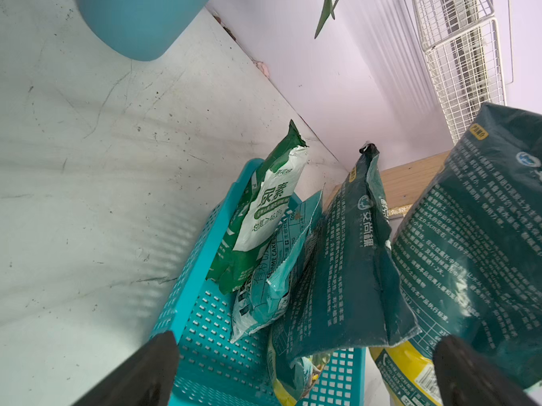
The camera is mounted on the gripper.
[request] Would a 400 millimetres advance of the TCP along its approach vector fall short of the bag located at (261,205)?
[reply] nope
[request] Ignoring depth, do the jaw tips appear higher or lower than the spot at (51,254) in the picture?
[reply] lower
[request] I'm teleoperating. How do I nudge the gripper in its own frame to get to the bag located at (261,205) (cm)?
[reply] 5.0 to the left / 4.7 down / 18.5 forward
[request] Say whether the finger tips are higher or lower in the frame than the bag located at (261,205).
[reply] lower
